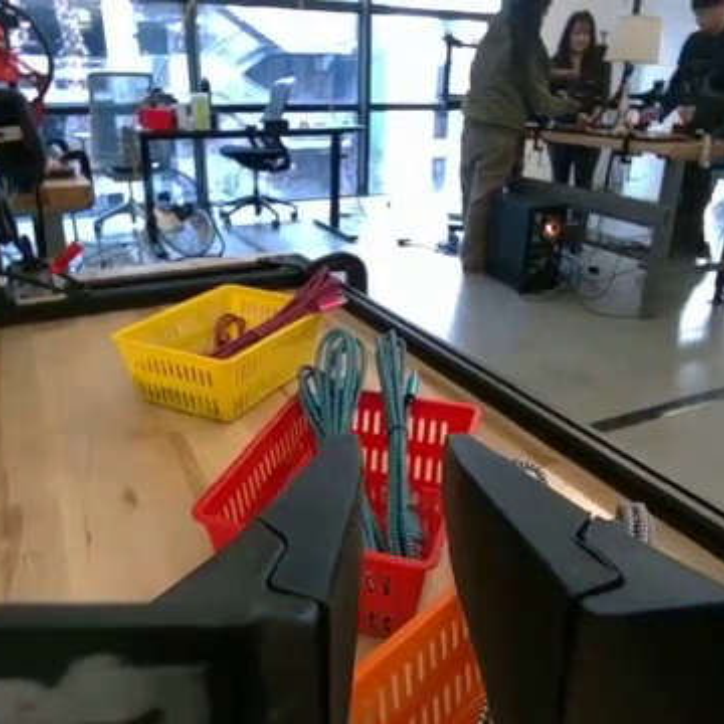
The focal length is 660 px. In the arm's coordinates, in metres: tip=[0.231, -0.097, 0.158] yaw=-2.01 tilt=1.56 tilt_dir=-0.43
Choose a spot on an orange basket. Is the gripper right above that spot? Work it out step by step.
Orange basket: pixel (419, 684)
Going straight down, the gripper lands: below the image
Offset right in the image: about 0.010 m
Offset up in the image: about 0.075 m
Image right, in the arm's axes = (cos(yaw), sin(yaw)) = (cos(-2.01), sin(-2.01)) = (-0.425, -0.905)
Image up, in the arm's axes = (-sin(yaw), cos(yaw)) = (0.905, -0.425)
Move = offset right * image right + offset up * image up = 0.010 * (-0.425, -0.905) + 0.075 * (0.905, -0.425) = (0.064, -0.041) m
Goal = tip + move = (0.231, -0.097) + (0.064, -0.041) = (0.295, -0.138) m
Length of the move = sqrt(0.064^2 + (-0.041)^2) = 0.076 m
Lined up (within 0.02 m)? 0.076 >= 0.02, so no
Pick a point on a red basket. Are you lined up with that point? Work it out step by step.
Red basket: pixel (274, 459)
Going straight down, the gripper lands: below the image
Offset right in the image: about -0.057 m
Offset up in the image: about 0.214 m
Image right, in the arm's axes = (cos(yaw), sin(yaw)) = (cos(-2.01), sin(-2.01)) = (-0.425, -0.905)
Image up, in the arm's axes = (-sin(yaw), cos(yaw)) = (0.905, -0.425)
Move = offset right * image right + offset up * image up = -0.057 * (-0.425, -0.905) + 0.214 * (0.905, -0.425) = (0.218, -0.039) m
Goal = tip + move = (0.231, -0.097) + (0.218, -0.039) = (0.449, -0.136) m
Length of the move = sqrt(0.218^2 + (-0.039)^2) = 0.221 m
Lined up (within 0.02 m)? 0.221 >= 0.02, so no
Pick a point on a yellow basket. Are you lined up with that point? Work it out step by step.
Yellow basket: pixel (212, 389)
Going straight down, the gripper lands: below the image
Offset right in the image: about -0.116 m
Offset up in the image: about 0.332 m
Image right, in the arm's axes = (cos(yaw), sin(yaw)) = (cos(-2.01), sin(-2.01)) = (-0.425, -0.905)
Image up, in the arm's axes = (-sin(yaw), cos(yaw)) = (0.905, -0.425)
Move = offset right * image right + offset up * image up = -0.116 * (-0.425, -0.905) + 0.332 * (0.905, -0.425) = (0.350, -0.036) m
Goal = tip + move = (0.231, -0.097) + (0.350, -0.036) = (0.581, -0.133) m
Length of the move = sqrt(0.350^2 + (-0.036)^2) = 0.352 m
Lined up (within 0.02 m)? 0.352 >= 0.02, so no
